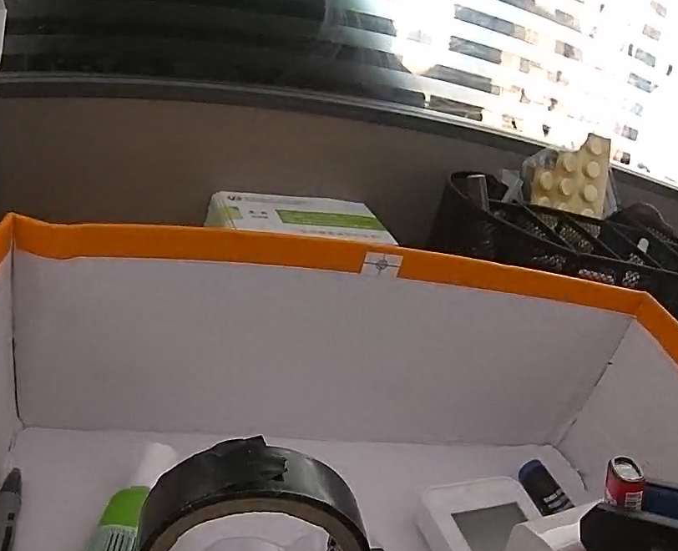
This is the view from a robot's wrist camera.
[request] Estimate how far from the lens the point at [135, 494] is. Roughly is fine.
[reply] about 21cm
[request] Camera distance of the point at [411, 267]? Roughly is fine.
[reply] about 25cm
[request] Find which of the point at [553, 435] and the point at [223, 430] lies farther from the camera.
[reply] the point at [553, 435]
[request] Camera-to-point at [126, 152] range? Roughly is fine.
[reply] about 33cm
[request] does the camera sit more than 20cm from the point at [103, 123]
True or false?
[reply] true
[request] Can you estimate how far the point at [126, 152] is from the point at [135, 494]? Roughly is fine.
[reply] about 20cm
